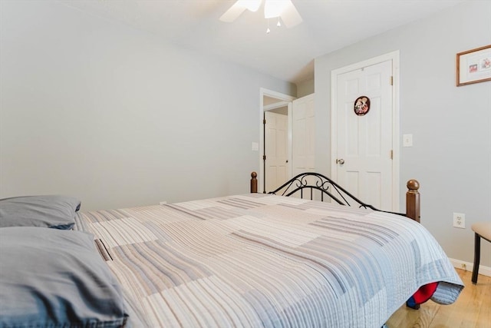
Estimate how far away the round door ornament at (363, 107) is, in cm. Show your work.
Edges: (362, 95), (362, 116)
Physical size ≈ 24.1 cm
Size in pixels = 116 - 95 = 21 px
Focal length ≈ 230 px
Distance = focal length * physical size / size in pixels = 230 * 24.1 / 21 = 264.0 cm
